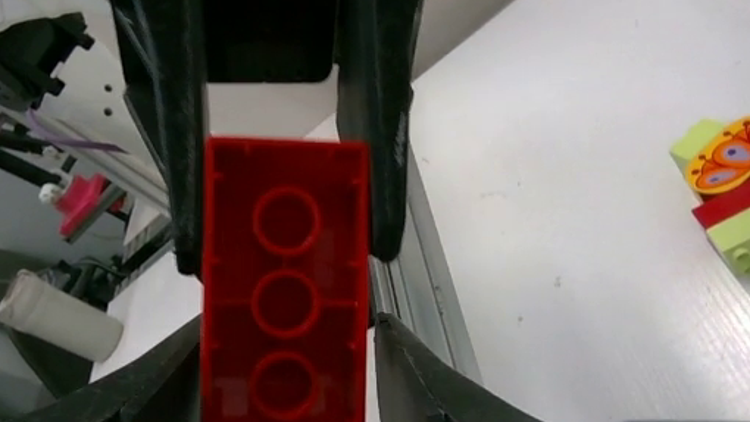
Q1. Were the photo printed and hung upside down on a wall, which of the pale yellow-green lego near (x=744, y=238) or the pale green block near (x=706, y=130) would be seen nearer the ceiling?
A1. the pale yellow-green lego

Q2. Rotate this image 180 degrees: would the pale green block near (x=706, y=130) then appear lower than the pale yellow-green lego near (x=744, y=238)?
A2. yes

